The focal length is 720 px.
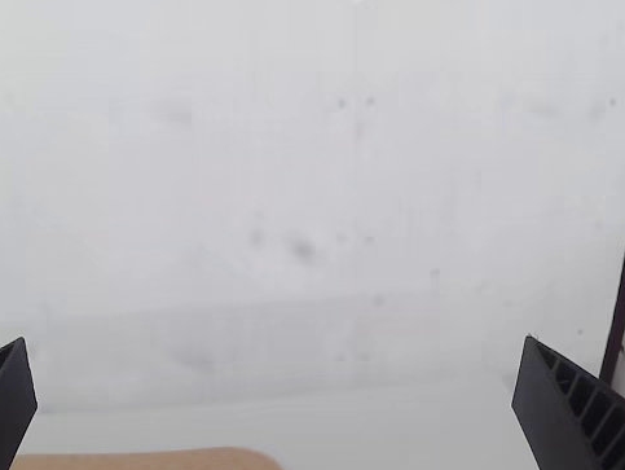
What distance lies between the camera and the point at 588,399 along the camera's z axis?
118mm

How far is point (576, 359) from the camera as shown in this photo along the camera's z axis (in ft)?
2.924

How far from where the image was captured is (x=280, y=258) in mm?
773

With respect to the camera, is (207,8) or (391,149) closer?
(207,8)

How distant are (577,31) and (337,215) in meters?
0.349

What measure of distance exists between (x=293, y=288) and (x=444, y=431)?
342mm

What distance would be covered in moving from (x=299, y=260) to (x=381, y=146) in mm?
153

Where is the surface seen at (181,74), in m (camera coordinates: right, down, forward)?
(-0.127, -0.159, 0.678)

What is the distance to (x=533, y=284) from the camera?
0.833m

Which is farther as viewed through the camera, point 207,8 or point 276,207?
point 276,207

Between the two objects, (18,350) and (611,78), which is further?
(611,78)

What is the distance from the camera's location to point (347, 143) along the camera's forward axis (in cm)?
73.2

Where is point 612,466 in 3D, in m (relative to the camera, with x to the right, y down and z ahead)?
(0.050, 0.037, 0.101)

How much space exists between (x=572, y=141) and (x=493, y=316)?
0.235 m

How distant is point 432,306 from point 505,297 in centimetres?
9.3

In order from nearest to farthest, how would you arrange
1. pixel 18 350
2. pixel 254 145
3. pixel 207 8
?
pixel 18 350 < pixel 207 8 < pixel 254 145

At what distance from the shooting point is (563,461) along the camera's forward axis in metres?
0.114

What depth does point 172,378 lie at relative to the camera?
81.9 cm

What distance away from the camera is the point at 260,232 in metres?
0.758

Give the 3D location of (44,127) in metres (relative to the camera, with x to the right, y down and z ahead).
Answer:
(-0.271, -0.113, 0.676)

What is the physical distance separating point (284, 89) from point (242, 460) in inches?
15.16

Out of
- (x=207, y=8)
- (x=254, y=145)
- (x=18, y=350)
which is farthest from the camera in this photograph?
(x=254, y=145)

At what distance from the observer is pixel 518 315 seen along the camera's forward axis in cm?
84.5
